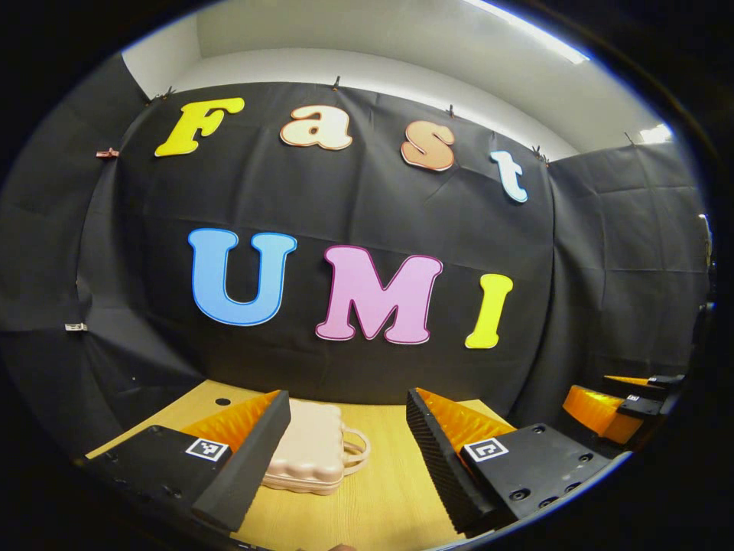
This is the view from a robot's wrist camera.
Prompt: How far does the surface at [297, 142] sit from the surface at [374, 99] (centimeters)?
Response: Approximately 37.4 cm.

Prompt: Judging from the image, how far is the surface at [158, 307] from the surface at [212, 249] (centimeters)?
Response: 30.9 cm or so.

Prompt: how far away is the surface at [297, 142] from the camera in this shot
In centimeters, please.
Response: Roughly 62.4 cm.

